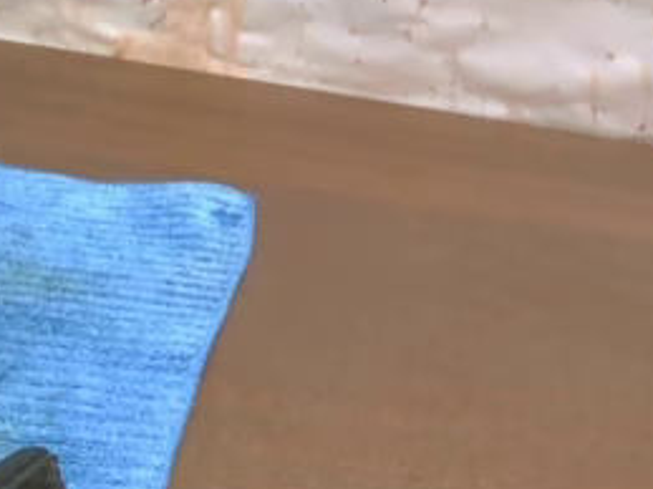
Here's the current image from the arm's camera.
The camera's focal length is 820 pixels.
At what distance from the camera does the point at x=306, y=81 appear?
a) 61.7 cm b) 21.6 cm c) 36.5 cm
a)
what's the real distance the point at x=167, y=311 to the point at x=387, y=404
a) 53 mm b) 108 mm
b)
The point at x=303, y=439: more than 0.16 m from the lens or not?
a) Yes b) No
a)
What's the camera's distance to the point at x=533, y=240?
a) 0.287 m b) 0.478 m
b)
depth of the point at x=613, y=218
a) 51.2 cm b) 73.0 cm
a)
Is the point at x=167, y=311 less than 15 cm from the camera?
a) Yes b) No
b)
